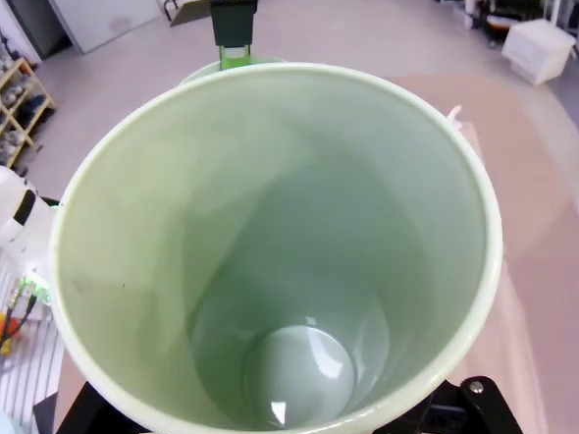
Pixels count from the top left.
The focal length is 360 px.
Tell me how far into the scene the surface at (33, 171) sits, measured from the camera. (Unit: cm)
212.1cm
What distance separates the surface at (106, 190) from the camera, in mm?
96mm
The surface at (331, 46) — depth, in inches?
86.1in
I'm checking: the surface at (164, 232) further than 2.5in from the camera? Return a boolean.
true
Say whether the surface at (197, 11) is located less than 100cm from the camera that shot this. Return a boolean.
false
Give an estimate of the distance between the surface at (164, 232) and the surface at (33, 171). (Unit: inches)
107.5in
